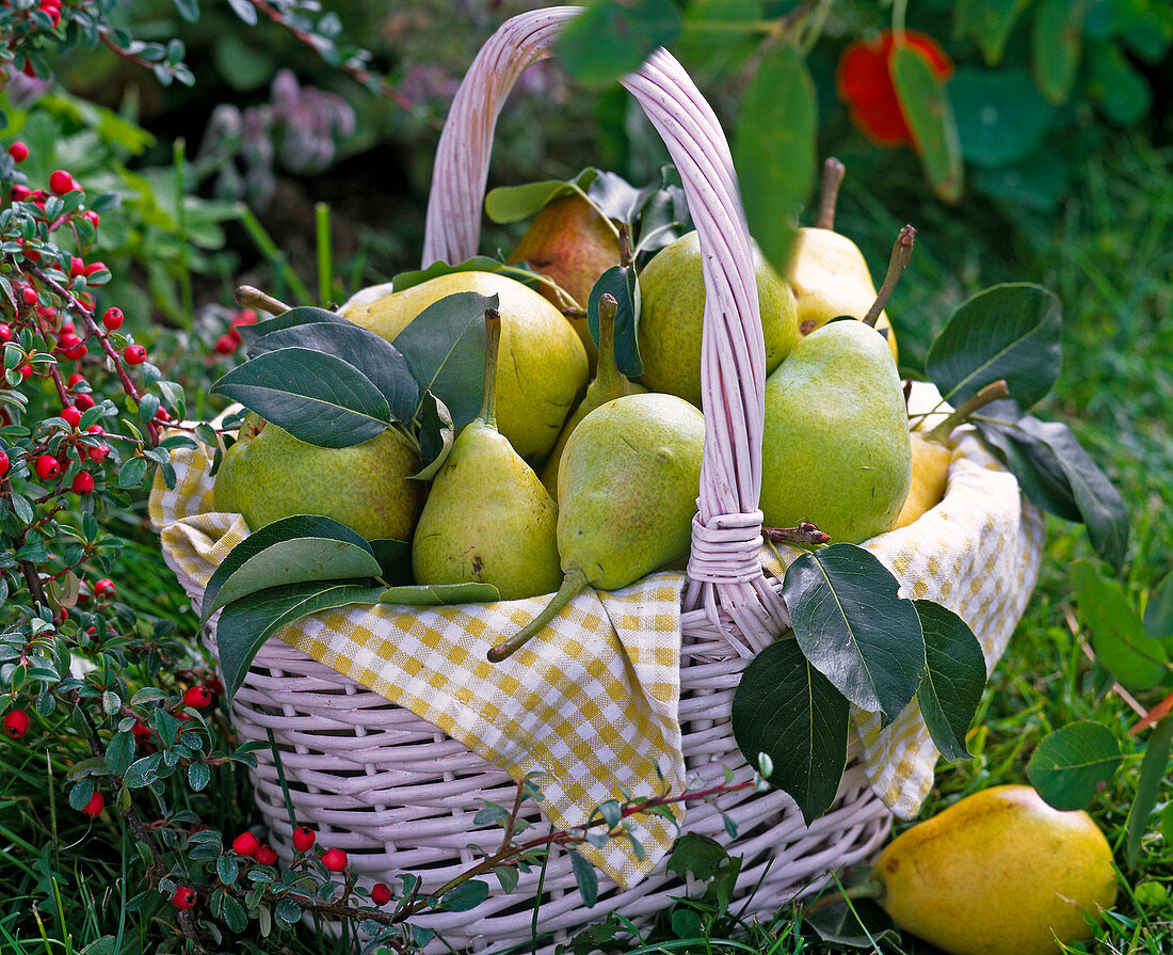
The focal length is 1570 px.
Along its longest axis, the pile of pears measures 31 cm.
The length of the pear stem at [491, 367] is about 5 cm.
The overall length of the green pear at [487, 508] works out to 13 cm.
Side to side, the width of the small oval leaf at [309, 396] is about 4 cm.
The green pear at [487, 508] is roughly 6 cm across.
